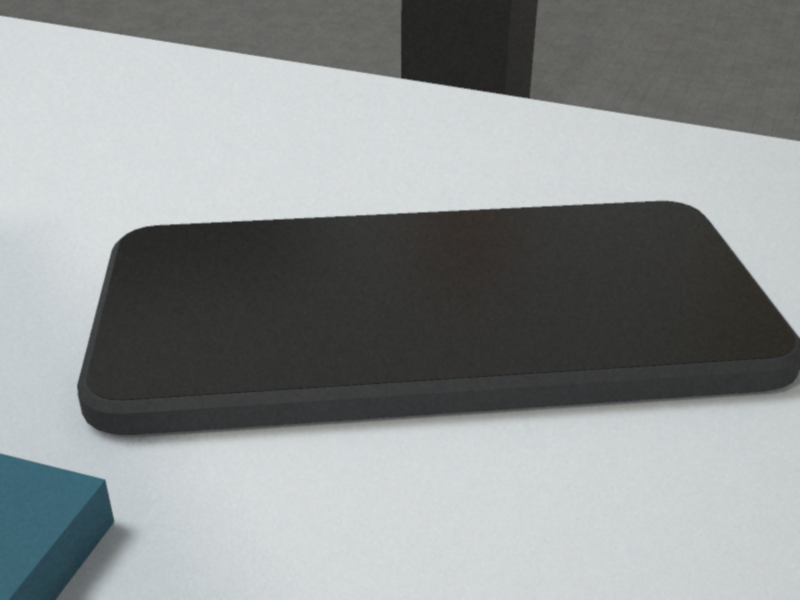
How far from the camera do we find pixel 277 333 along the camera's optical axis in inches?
7.80

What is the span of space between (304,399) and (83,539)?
0.151 feet

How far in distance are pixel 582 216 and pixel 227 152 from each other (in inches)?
4.27

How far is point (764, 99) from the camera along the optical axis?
231.6 cm

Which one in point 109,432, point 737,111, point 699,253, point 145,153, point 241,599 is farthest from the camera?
point 737,111

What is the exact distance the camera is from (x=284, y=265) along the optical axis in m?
0.220

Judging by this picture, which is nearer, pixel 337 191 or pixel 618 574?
pixel 618 574

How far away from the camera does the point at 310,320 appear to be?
0.202 metres

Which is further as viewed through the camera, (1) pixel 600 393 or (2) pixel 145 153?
(2) pixel 145 153

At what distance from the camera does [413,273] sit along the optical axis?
0.713 ft

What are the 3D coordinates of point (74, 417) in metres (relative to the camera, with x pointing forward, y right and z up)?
(0.189, -0.062, -0.023)

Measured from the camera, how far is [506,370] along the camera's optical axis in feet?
0.618

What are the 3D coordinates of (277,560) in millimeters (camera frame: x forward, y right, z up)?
(160, -20, -42)

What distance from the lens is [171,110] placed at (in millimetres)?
313

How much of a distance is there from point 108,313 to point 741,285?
0.443 feet

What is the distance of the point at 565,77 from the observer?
7.959ft

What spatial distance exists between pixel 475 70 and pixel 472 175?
59.54 inches
